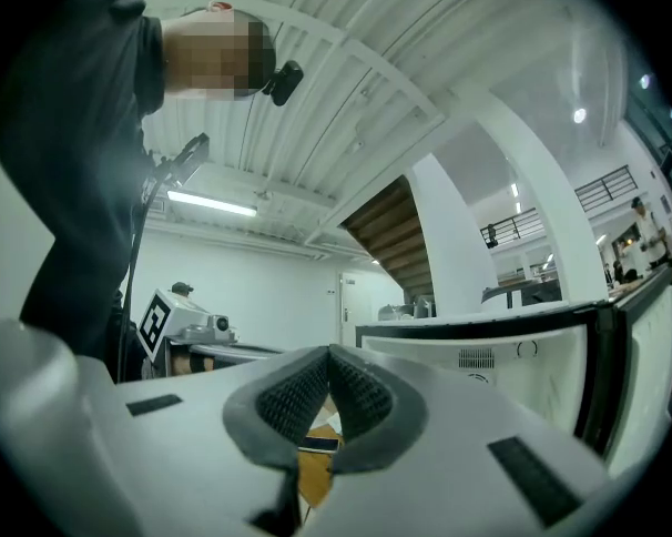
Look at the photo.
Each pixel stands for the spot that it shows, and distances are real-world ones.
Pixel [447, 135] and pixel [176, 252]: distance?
402.5 cm
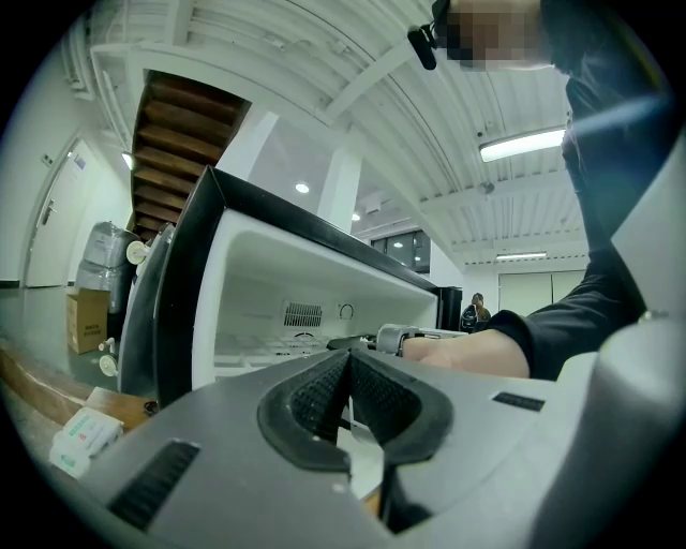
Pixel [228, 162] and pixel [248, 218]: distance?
135.9 cm
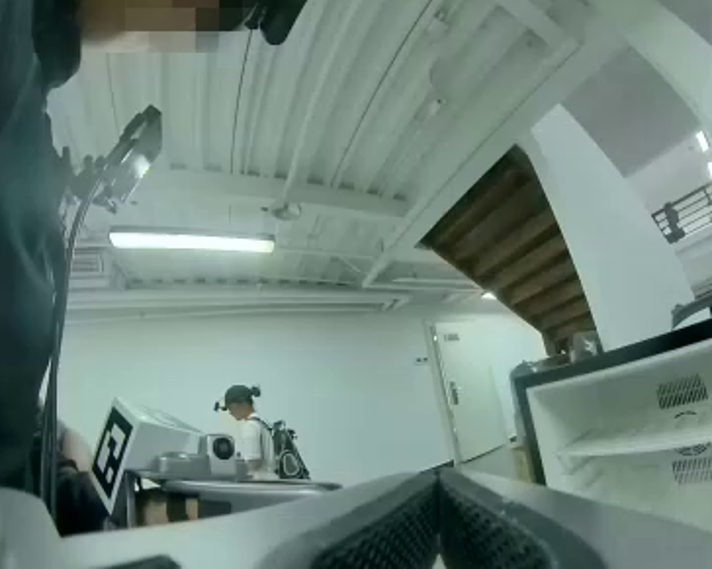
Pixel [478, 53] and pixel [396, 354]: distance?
309.3 cm
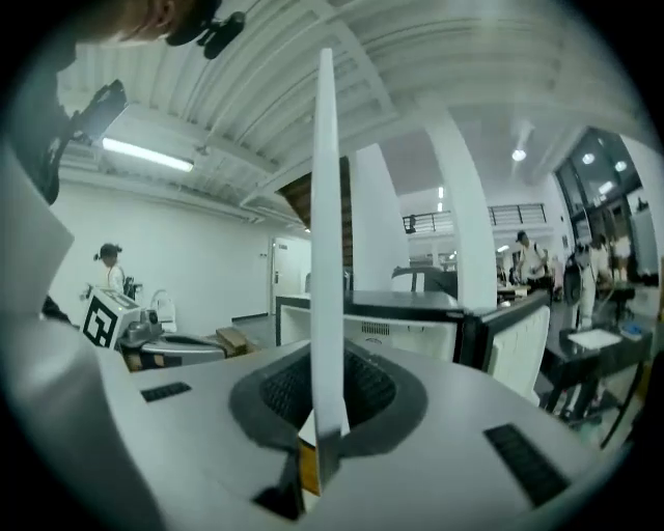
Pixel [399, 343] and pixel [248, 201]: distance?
291.7 cm
